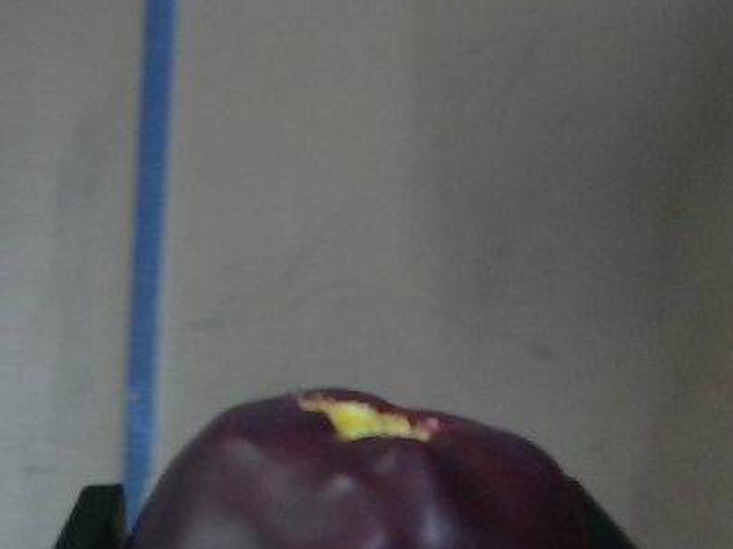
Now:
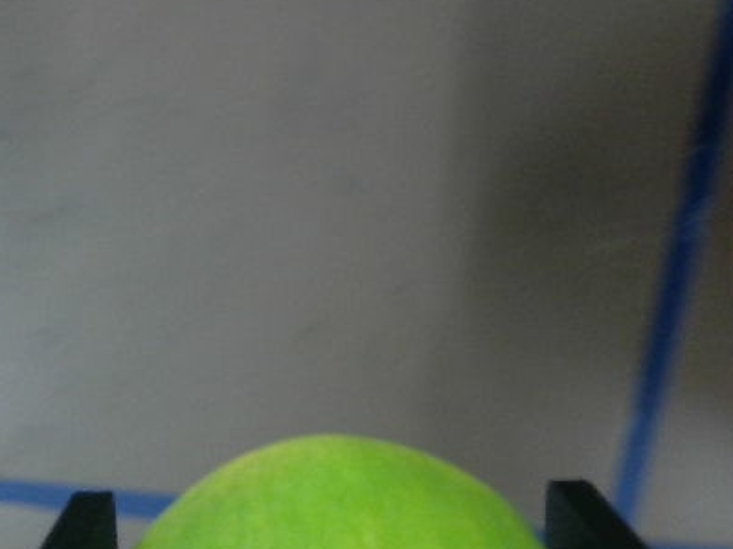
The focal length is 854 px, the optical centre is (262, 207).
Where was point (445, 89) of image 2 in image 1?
[630, 257]
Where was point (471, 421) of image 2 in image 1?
out of view
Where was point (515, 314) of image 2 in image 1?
[707, 467]
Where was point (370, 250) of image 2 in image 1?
[566, 413]
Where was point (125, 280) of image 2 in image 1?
hidden
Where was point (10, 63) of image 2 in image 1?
[220, 255]
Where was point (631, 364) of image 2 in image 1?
out of view
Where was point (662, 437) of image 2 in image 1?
out of view
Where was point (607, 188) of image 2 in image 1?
out of view
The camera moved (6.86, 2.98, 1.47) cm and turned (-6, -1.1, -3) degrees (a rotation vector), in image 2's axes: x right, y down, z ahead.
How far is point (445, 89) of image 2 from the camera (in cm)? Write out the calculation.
Same point in image 1: (630, 257)
Lens distortion: small
With the camera's turn undone = (630, 257) rotated by (6, 1.1, 3) degrees = (648, 187)
Parallax in x = 648 − 445 = 203 px
Pixels from centre = 648 − 262 = 386 px
Depth = (focal length × move right − pixels from centre × move ahead) ÷ parallax = (854 × 6.86 − 386 × 1.47) ÷ 203 = (5858.44 − 567.42) ÷ 203 = 5291.02 ÷ 203 = 26.1 cm
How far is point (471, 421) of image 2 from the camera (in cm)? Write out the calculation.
Same point in image 1: out of view, so can't triangulate
Depth ≈ 28.2 cm
